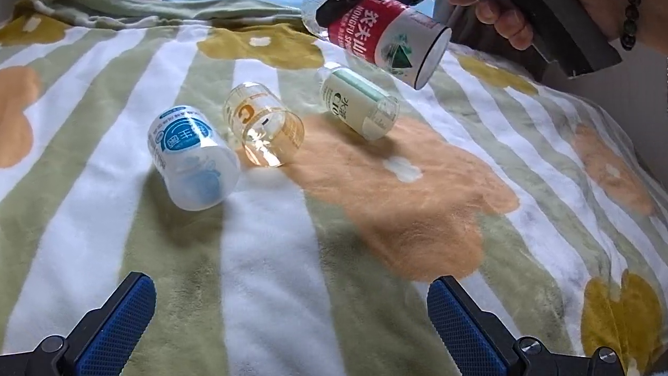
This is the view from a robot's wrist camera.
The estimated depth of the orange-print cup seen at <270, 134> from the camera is 303 millimeters.
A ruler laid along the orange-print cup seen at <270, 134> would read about 92 millimeters.
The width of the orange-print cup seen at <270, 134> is 55 millimeters.
